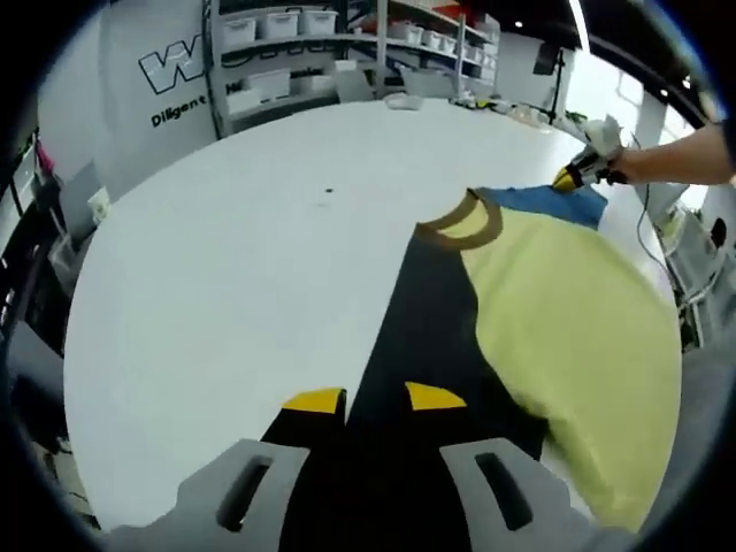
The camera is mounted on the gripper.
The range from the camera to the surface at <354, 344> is 167 millimetres.
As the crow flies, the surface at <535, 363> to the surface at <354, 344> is 140 millimetres.
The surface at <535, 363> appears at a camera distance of 148 millimetres.
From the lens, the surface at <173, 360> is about 145 millimetres away.
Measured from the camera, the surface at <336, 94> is 1702 millimetres away.
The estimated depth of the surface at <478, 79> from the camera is 3131 millimetres.
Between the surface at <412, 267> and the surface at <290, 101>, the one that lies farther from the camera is the surface at <290, 101>.
